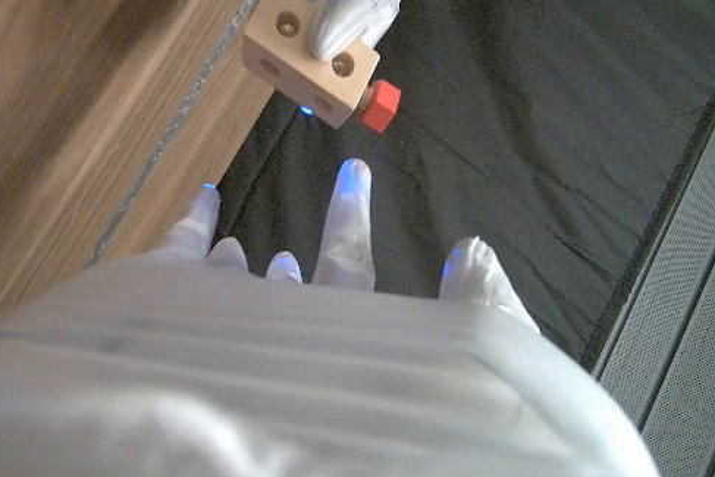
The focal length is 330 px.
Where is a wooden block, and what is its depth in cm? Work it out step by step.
Location: (288, 18)
Endpoints: (251, 16), (362, 93)
Apparent span = √((362 − 251)² + (93 − 16)²) = 135 px
Physical span ≈ 6.0 cm
Distance = focal length × physical span / apparent span = 330 × 6.0 / 135 = 14.7 cm
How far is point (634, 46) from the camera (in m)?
0.692
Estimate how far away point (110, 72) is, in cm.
22.0
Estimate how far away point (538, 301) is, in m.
0.658
